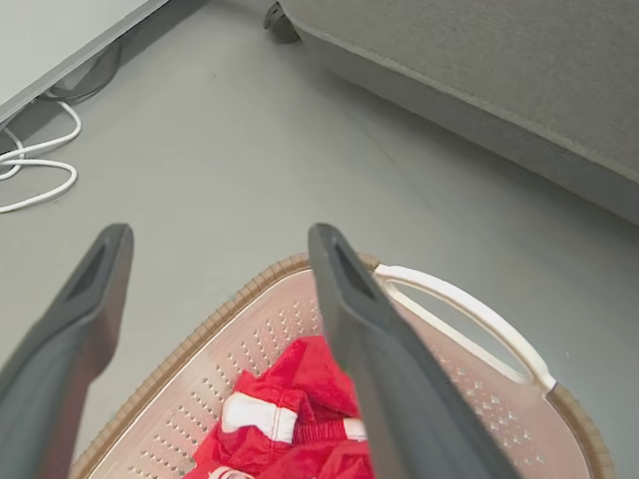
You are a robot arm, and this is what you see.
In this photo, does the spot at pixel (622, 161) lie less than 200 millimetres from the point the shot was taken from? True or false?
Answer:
False
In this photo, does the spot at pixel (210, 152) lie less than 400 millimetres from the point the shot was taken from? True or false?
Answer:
False
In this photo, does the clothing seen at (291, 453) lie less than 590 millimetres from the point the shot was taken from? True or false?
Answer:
True
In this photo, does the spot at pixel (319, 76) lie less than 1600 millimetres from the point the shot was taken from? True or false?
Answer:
True
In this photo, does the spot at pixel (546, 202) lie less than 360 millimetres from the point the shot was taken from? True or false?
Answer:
False
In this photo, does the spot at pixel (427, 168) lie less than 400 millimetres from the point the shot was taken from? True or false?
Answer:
False
